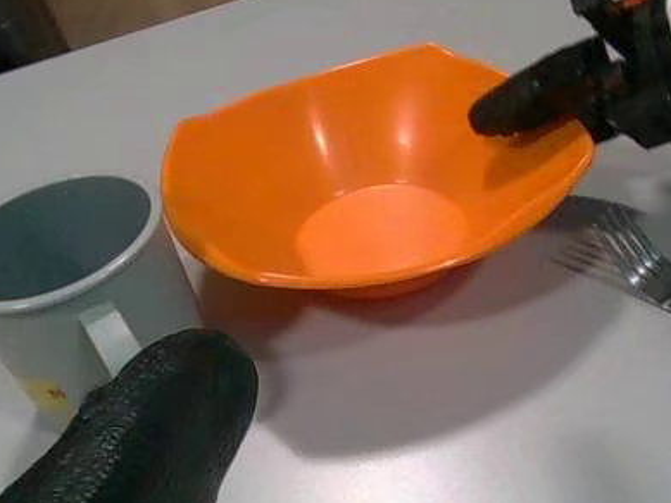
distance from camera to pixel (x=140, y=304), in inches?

approximately 10.6 in

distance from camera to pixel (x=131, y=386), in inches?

approximately 3.0 in

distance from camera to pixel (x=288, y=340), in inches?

approximately 12.6 in

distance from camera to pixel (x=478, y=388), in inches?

approximately 11.0 in

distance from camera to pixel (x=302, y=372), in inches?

approximately 12.0 in

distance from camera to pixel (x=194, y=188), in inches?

approximately 13.6 in

